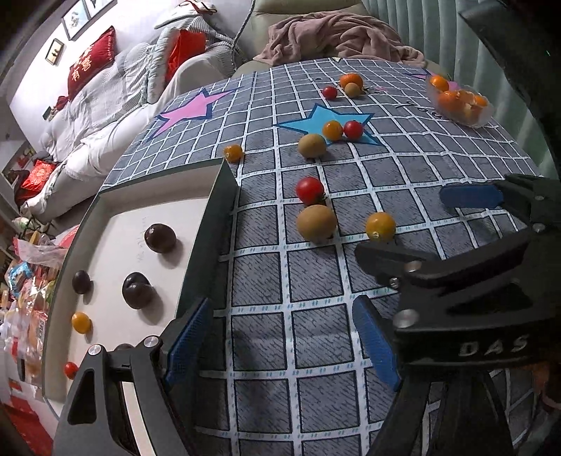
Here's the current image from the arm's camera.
From the look of it, the white-floored tray located at [207, 245] is 0.142 m from the camera.
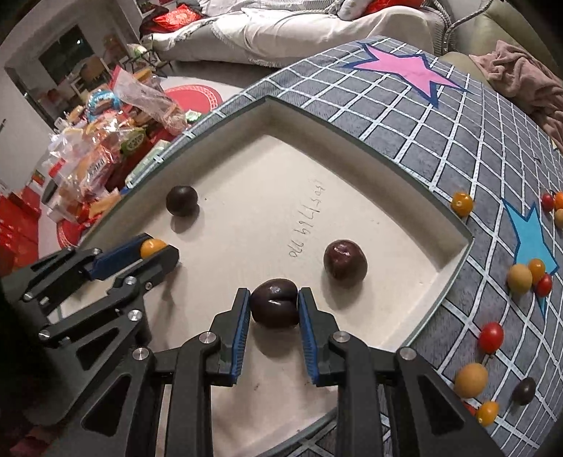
From the look of it, the cream tray located at [350, 151] is 0.155 m from the camera.
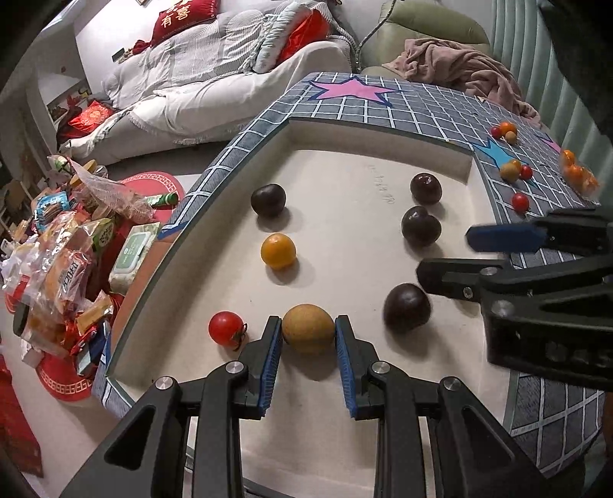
From the look of it, the orange fruit located at [278, 251] is 0.143 m from the camera.
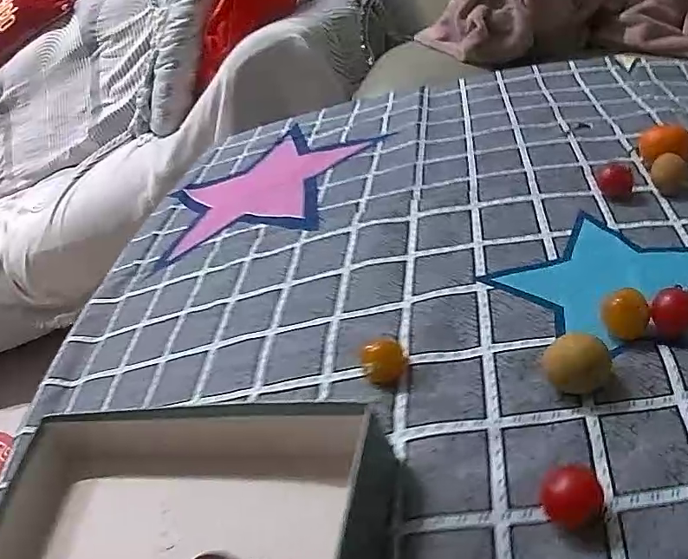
From the look of it, the box located at [195, 523] is 0.210 m from the camera.
